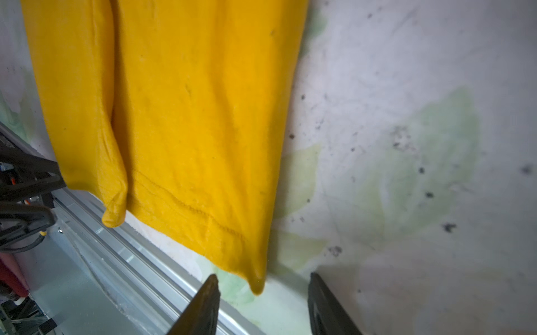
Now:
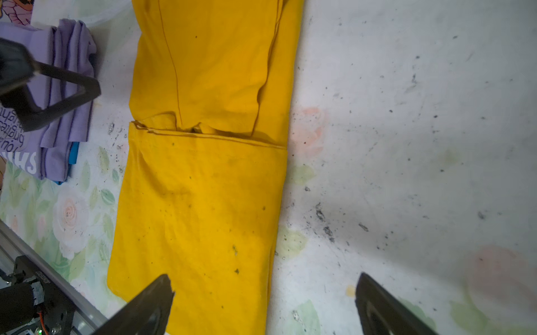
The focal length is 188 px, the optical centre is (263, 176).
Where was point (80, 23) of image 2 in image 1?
out of view
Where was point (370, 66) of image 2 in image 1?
out of view
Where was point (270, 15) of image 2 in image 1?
out of view
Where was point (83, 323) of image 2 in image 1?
[60, 190]
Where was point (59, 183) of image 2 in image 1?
out of view
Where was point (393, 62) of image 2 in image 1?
out of view
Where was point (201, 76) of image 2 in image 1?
out of view
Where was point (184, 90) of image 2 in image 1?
out of view
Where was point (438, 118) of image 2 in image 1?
out of view
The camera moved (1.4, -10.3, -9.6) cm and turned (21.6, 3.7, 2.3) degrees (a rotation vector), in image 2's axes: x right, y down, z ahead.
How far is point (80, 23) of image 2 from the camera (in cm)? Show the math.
In image 1: out of view, so can't triangulate
Estimated depth ≈ 26.7 cm
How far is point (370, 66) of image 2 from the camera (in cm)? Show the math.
In image 1: out of view, so can't triangulate
Estimated depth ≈ 15.1 cm
